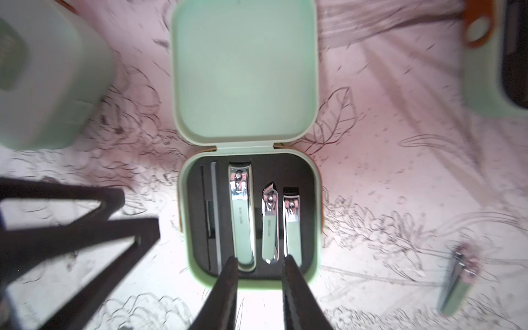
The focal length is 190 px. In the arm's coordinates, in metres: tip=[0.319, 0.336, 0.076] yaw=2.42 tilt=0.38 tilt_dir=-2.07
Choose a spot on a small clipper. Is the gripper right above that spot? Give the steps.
Small clipper: pixel (242, 219)
Where the gripper would land: (267, 223)
Offset right in the image ≈ -0.019 m
Offset up in the image ≈ 0.003 m
Image right, in the arm's axes = (cos(yaw), sin(yaw)) = (cos(2.42), sin(2.42)) = (-0.751, 0.661)
Image up, in the arm's axes = (-sin(yaw), cos(yaw)) = (-0.661, -0.751)
Move = offset right * image right + offset up * image up = -0.019 * (-0.751, 0.661) + 0.003 * (-0.661, -0.751) = (0.012, -0.015) m
New position = tip + move = (0.319, 0.336) + (0.012, -0.015) = (0.331, 0.321) m
Length of the move = sqrt(0.012^2 + (-0.015)^2) = 0.019 m
Lined up (within 0.02 m)? 0.019 < 0.02, so yes
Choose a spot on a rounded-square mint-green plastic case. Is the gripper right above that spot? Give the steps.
Rounded-square mint-green plastic case: pixel (244, 45)
Where the gripper would land: (267, 223)
Offset right in the image ≈ -0.019 m
Offset up in the image ≈ 0.130 m
Image right, in the arm's axes = (cos(yaw), sin(yaw)) = (cos(2.42), sin(2.42)) = (-0.751, 0.661)
Image up, in the arm's axes = (-sin(yaw), cos(yaw)) = (-0.661, -0.751)
Move = offset right * image right + offset up * image up = -0.019 * (-0.751, 0.661) + 0.130 * (-0.661, -0.751) = (-0.072, -0.110) m
New position = tip + move = (0.319, 0.336) + (-0.072, -0.110) = (0.247, 0.226) m
Length of the move = sqrt((-0.072)^2 + (-0.110)^2) = 0.131 m
Lined up (within 0.02 m)? 0.131 >= 0.02, so no
